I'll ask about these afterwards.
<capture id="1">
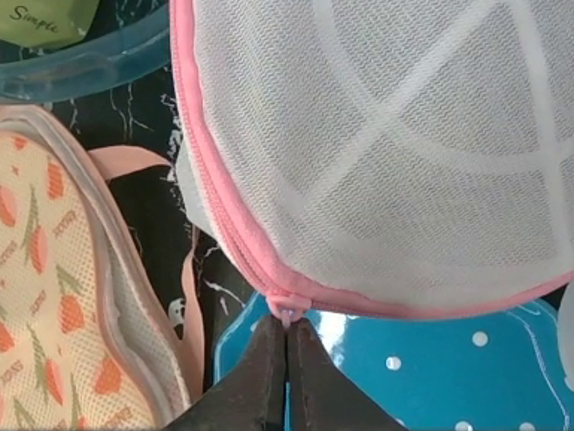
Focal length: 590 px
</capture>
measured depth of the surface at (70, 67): 12.2 inches
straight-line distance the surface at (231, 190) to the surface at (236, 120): 0.7 inches
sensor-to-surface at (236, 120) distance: 5.5 inches
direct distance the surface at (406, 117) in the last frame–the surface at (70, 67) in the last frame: 9.1 inches
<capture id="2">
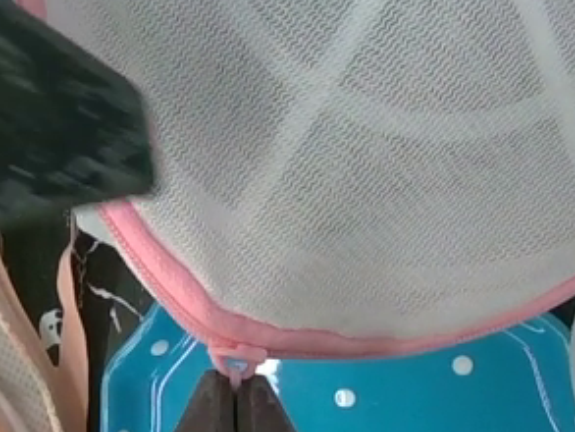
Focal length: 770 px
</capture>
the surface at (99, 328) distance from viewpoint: 13.2 inches
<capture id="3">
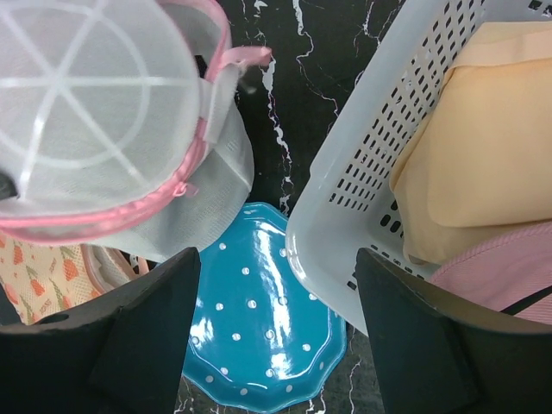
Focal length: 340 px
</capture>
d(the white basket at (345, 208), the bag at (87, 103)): 6.6 inches
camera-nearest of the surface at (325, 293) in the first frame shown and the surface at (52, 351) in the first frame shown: the surface at (325, 293) in the first frame shown
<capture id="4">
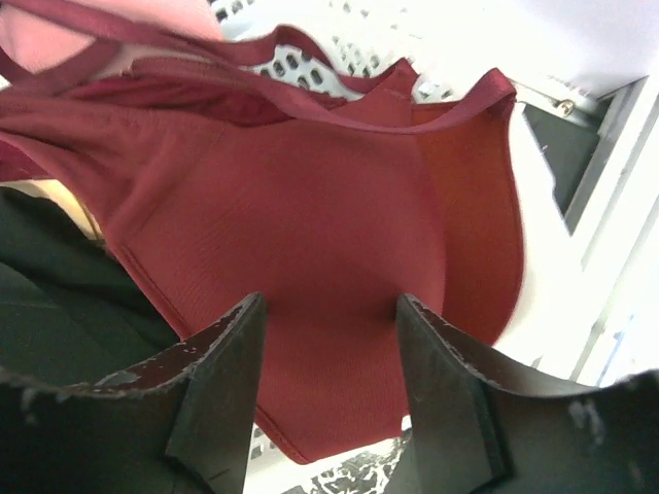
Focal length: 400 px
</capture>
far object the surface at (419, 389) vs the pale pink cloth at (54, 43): the pale pink cloth at (54, 43)
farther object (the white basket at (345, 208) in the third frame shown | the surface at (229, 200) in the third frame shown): the surface at (229, 200) in the third frame shown
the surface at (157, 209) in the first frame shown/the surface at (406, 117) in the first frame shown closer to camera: the surface at (406, 117) in the first frame shown
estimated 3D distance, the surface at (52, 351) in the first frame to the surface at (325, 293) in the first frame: 10.8 inches
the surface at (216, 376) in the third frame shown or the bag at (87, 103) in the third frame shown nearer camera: the bag at (87, 103) in the third frame shown
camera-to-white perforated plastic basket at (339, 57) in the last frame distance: 9.4 inches
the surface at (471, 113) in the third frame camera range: 8.9 inches
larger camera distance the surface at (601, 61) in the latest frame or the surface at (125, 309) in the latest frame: the surface at (601, 61) in the latest frame
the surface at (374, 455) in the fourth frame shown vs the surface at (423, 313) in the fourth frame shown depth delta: 6.5 inches
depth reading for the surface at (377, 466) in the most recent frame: 11.3 inches
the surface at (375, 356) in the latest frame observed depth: 6.3 inches
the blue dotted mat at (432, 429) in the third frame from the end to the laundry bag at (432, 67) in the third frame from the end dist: 7.1 inches
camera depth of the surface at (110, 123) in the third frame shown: 7.1 inches
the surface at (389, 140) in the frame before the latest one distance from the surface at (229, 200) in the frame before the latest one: 5.1 inches
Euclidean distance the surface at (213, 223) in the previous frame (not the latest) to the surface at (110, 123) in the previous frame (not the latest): 4.6 inches
